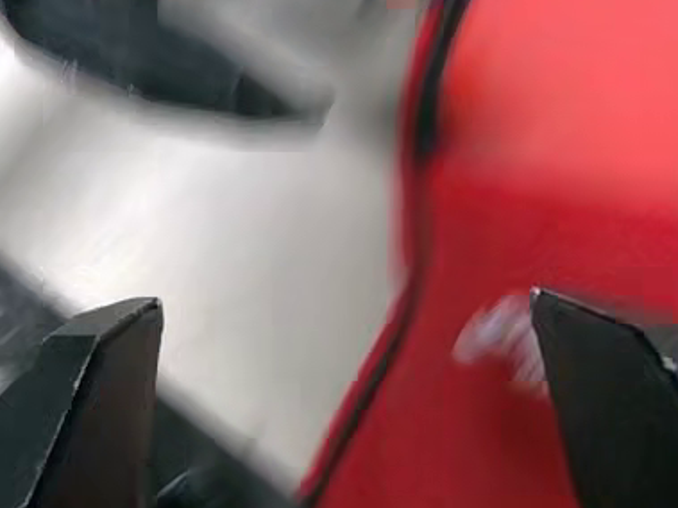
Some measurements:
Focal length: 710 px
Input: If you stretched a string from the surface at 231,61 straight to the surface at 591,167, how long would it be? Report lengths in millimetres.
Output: 91
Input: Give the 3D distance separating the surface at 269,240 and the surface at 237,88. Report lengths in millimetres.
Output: 81
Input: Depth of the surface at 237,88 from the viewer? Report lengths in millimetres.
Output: 130
